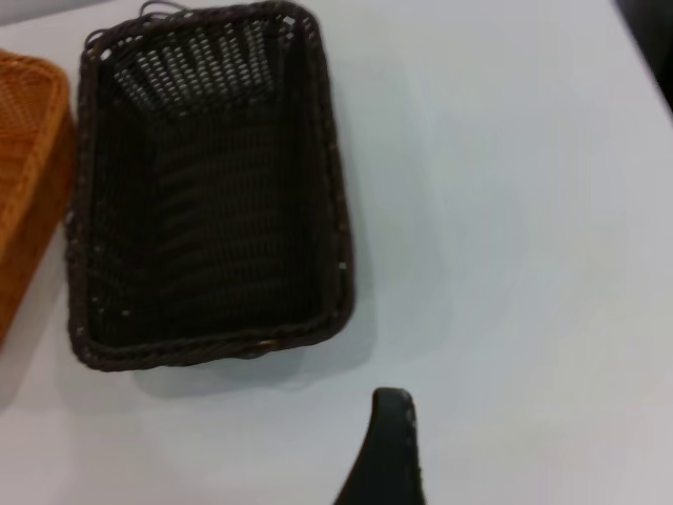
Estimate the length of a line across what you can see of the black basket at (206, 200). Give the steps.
Physical size ≈ 21.4 cm
Edge pixels: (77, 187), (342, 179)
Size in pixels = √((342 - 77)² + (187 - 179)²) = 265 px
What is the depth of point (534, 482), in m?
0.452
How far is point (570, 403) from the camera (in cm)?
47.0
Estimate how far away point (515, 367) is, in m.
0.486
